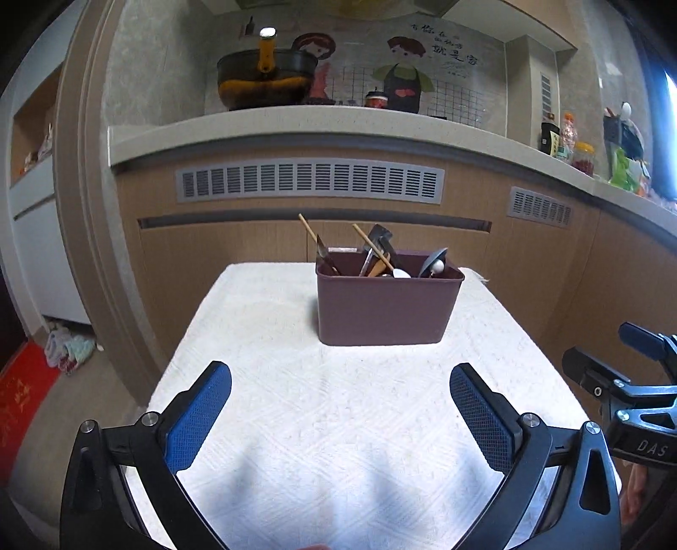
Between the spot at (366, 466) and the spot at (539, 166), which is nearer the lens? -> The spot at (366, 466).
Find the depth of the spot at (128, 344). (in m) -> Approx. 0.536 meters.
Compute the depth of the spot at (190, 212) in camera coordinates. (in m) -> Approx. 0.505 meters.
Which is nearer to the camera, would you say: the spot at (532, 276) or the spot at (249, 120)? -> The spot at (249, 120).
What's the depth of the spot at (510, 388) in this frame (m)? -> Approx. 0.267 meters.
